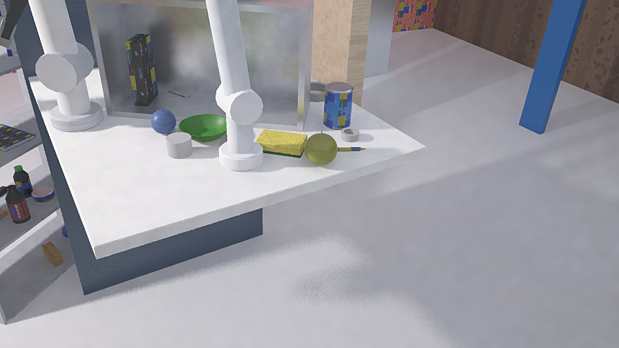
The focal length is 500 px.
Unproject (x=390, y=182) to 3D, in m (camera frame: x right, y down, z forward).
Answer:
(0.473, 0.050, 2.890)

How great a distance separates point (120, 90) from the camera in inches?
53.95

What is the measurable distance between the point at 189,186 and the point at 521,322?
62.12 inches

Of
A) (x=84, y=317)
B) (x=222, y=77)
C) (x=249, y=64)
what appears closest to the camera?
(x=222, y=77)

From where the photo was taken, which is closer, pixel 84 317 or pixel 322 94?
pixel 322 94

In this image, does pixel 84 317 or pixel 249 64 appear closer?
pixel 249 64

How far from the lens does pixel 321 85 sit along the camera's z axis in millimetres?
1540

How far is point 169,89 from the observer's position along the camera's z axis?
4.826 feet

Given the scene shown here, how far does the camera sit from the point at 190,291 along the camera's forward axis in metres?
2.088

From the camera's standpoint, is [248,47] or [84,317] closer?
[248,47]

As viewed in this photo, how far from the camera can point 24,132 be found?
191.3 cm

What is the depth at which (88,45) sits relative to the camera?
1.611m

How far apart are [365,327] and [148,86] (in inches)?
48.53

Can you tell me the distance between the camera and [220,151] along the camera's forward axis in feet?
3.709

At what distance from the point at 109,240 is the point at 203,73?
26.63 inches

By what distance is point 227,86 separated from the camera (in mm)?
1036

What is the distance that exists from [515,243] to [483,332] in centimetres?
65.6

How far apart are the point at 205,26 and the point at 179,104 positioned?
22.7 cm

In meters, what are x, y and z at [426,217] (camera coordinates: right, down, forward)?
(0.615, 0.230, 2.605)

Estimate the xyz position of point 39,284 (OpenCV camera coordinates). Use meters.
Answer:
(-1.131, 0.462, 2.078)

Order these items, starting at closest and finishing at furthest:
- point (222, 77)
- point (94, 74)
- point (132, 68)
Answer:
point (222, 77), point (132, 68), point (94, 74)

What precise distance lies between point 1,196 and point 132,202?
4.711 feet

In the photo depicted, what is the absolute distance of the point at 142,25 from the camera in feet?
4.523
